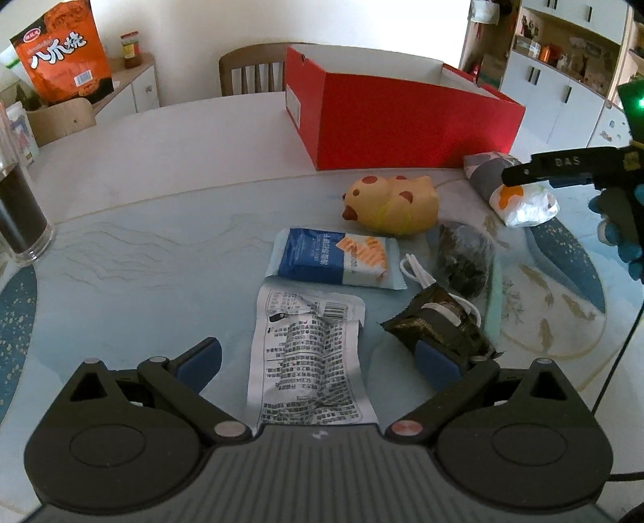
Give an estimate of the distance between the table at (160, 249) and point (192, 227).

I get 3.5 cm.

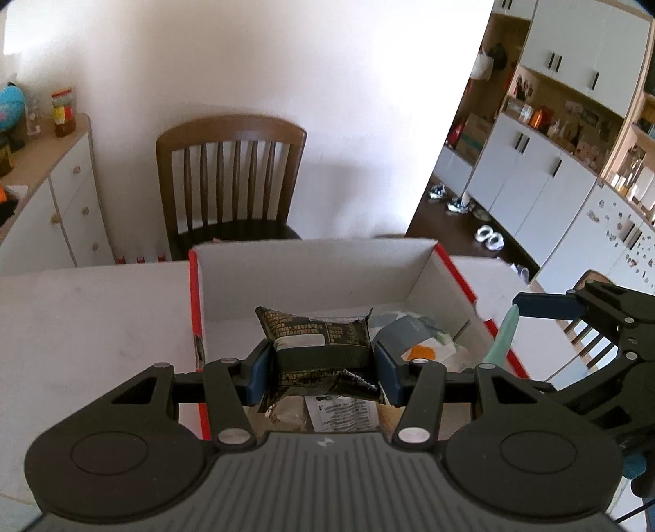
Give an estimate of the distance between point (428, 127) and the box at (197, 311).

I get 112.5 cm.

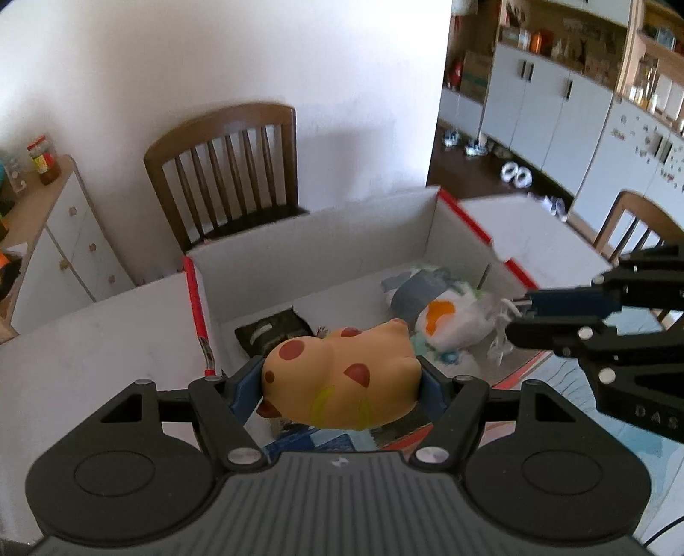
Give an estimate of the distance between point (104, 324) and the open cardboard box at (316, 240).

I get 30.0 cm.

